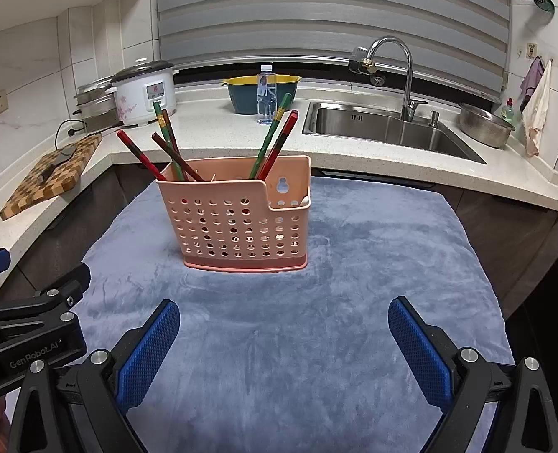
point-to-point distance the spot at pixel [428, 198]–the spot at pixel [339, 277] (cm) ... 32.3
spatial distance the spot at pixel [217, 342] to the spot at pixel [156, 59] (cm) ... 129.3
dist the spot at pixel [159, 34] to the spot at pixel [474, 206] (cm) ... 146.2
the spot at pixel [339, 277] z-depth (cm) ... 33.9
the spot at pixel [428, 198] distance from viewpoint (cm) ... 50.0
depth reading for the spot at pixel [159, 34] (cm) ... 89.2
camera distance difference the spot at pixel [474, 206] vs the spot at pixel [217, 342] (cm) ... 30.5
